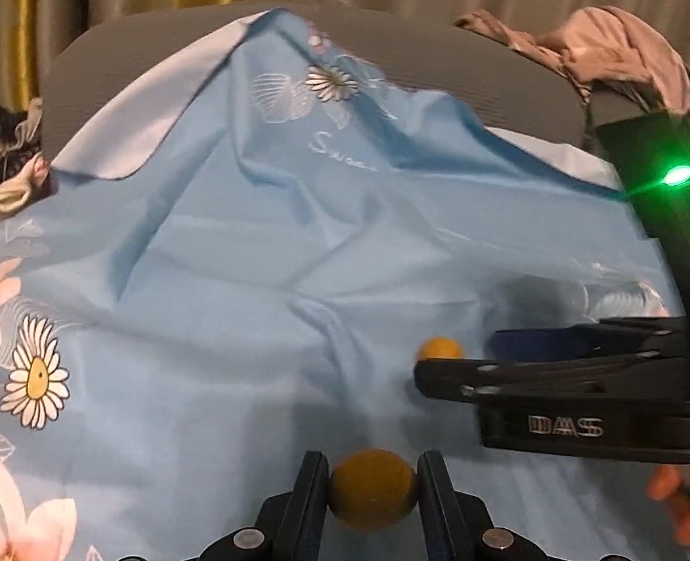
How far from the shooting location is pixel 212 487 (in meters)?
0.153

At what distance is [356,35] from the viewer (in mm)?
430

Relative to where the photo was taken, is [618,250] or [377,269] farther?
[618,250]

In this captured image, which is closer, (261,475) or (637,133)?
(637,133)

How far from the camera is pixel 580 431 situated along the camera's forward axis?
0.095 meters

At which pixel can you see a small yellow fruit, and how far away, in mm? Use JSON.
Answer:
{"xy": [371, 498], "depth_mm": 96}

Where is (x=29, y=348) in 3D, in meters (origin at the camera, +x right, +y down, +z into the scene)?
(-0.193, 0.029, 0.188)

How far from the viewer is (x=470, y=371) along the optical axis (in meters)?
0.152

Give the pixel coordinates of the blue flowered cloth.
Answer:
(220,276)

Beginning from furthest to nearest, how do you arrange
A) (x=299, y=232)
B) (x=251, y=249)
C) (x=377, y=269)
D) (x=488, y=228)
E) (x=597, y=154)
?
(x=597, y=154) > (x=488, y=228) > (x=299, y=232) > (x=251, y=249) > (x=377, y=269)

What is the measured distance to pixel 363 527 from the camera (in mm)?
96

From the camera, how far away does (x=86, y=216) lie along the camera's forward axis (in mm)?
313

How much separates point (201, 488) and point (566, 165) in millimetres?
570

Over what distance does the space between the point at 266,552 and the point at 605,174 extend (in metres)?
0.617

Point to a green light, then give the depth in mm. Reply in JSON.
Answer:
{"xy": [676, 175], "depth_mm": 82}

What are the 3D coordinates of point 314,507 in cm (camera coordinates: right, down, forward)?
(-0.8, 5.4, 8.6)

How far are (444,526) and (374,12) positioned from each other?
0.590 m

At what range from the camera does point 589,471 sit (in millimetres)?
180

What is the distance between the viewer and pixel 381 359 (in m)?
0.225

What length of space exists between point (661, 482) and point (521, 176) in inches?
18.84
